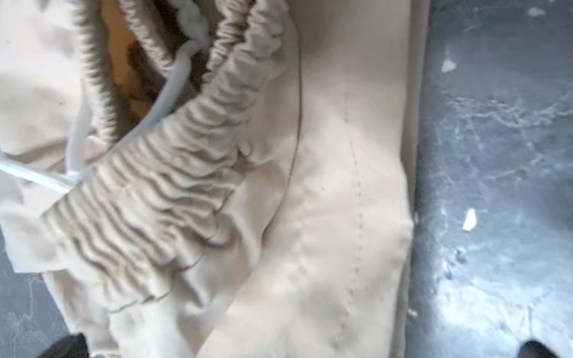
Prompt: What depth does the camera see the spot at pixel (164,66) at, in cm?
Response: 14 centimetres

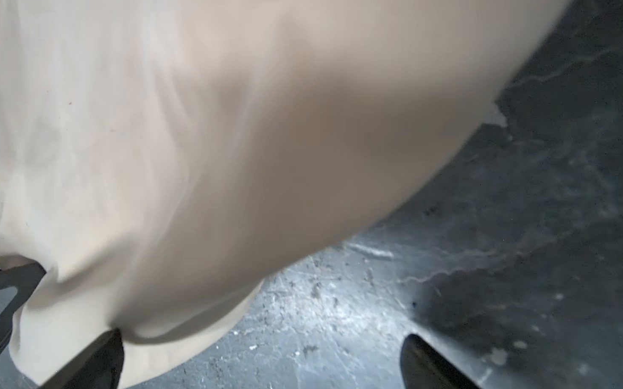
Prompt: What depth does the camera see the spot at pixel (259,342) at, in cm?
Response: 15 centimetres

